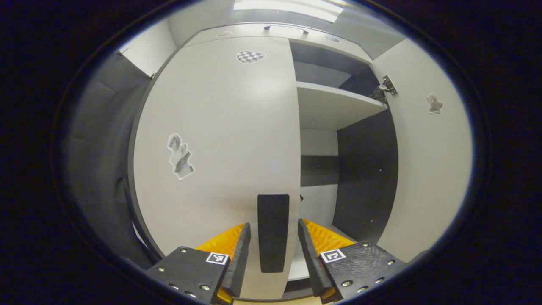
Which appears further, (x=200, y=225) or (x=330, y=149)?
(x=330, y=149)

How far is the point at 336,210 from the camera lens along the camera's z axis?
0.447m

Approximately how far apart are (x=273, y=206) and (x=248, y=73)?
0.187 m

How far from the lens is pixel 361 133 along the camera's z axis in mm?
328

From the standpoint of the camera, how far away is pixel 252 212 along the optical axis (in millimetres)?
140

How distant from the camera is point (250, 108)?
0.491 ft

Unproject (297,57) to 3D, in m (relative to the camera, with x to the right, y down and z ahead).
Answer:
(0.074, -0.295, 0.265)

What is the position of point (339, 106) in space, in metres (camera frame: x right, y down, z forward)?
(0.157, -0.123, 0.257)

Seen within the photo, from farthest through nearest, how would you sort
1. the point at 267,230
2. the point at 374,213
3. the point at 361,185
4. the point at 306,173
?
1. the point at 306,173
2. the point at 361,185
3. the point at 374,213
4. the point at 267,230

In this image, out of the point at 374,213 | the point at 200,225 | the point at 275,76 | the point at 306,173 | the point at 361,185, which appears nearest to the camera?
the point at 200,225

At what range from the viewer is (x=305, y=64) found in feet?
0.982

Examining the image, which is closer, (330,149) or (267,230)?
(267,230)

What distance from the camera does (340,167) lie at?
0.451 m

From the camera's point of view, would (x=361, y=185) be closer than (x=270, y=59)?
No

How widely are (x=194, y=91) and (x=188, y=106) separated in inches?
1.10

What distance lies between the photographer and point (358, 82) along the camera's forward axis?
295mm

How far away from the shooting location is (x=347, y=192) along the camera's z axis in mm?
399

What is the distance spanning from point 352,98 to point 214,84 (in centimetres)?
24.9

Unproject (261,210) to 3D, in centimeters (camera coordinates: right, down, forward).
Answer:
(-0.8, 5.6, 11.1)

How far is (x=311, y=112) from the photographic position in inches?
12.06

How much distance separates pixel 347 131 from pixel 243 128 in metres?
0.391

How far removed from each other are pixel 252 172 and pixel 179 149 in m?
0.097

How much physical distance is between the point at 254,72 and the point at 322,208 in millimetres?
519
